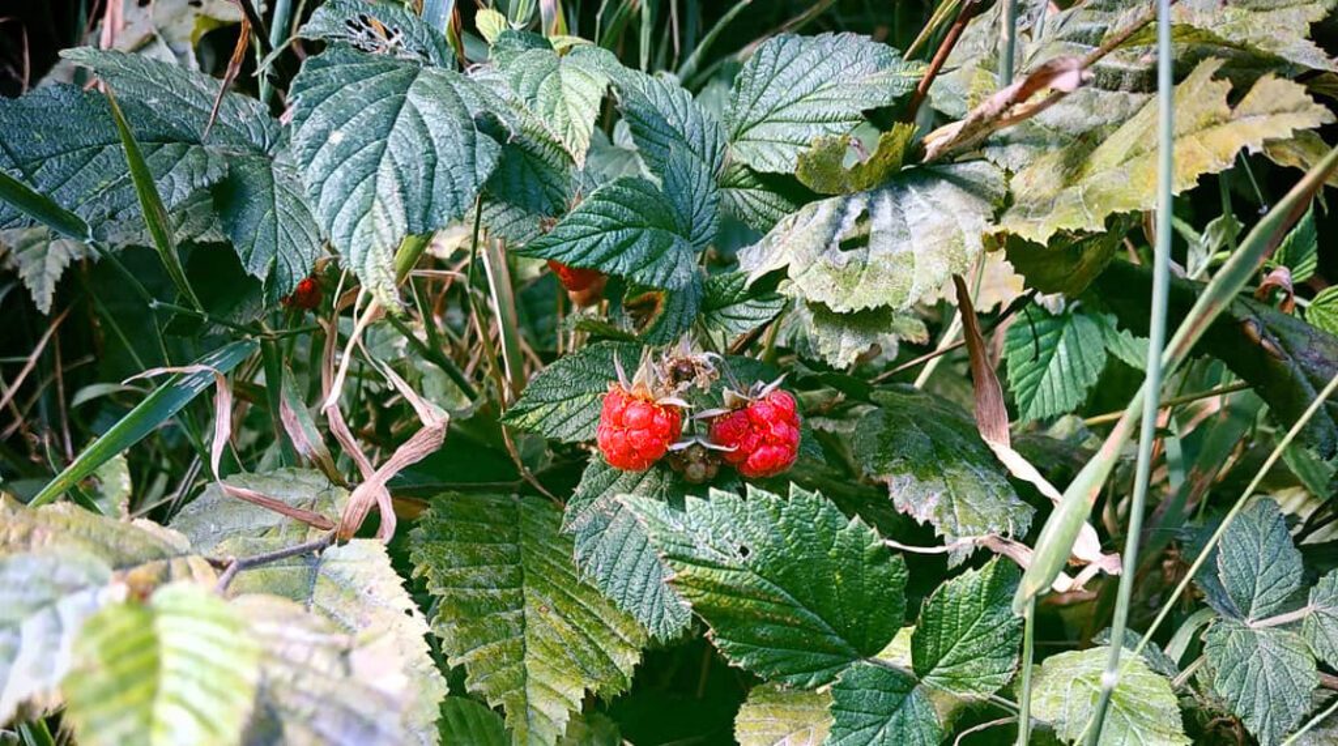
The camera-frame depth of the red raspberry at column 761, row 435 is 11 inches.
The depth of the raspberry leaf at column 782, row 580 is 11 inches.
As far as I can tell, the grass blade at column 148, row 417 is 12 inches from the camera.
